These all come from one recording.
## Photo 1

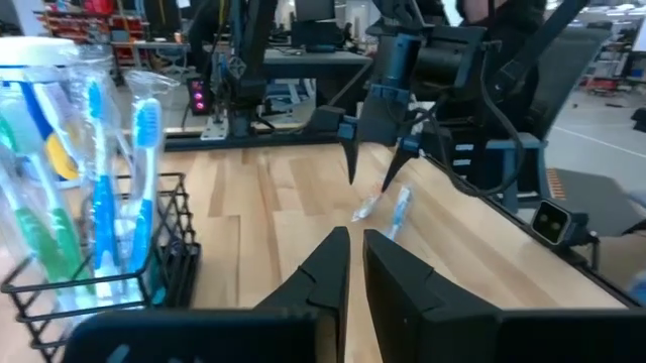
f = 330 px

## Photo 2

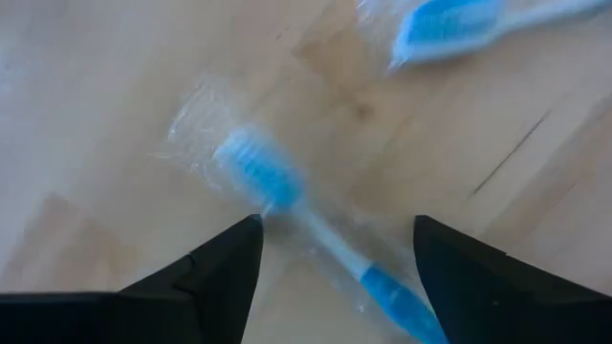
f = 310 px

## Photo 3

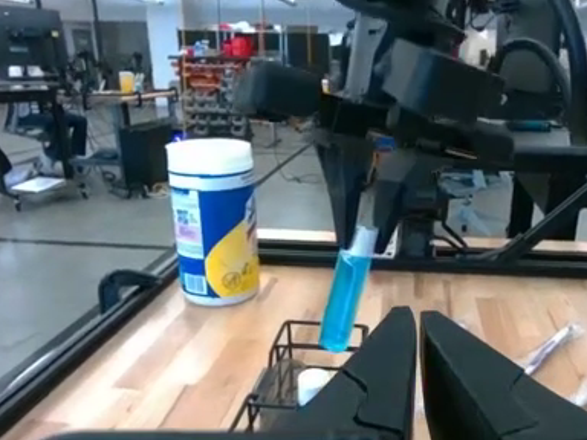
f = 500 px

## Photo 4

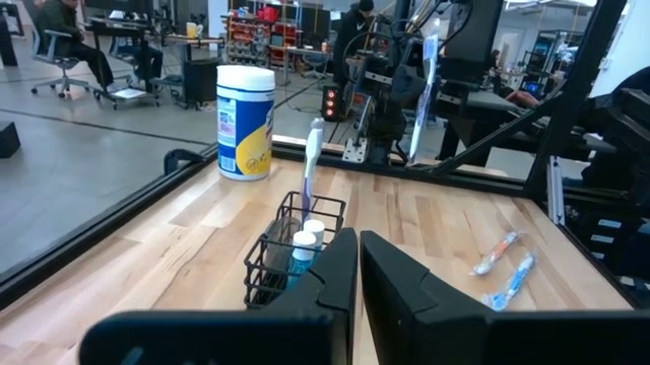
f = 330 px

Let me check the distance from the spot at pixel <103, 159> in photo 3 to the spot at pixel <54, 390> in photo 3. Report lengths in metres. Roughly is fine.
3.62 meters or so.
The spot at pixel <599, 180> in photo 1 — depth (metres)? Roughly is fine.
That's 2.48 meters.
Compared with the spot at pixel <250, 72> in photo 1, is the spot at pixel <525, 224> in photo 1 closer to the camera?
Yes.
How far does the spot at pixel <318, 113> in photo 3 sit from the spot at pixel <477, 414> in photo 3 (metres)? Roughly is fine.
Best guess: 0.24 meters.
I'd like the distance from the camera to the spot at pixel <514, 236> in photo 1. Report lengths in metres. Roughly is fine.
Looks like 0.41 meters.
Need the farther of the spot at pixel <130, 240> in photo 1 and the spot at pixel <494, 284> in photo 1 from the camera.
It's the spot at pixel <494, 284> in photo 1.
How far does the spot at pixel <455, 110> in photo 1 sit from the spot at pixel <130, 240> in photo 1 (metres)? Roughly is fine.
Estimated: 0.88 meters.
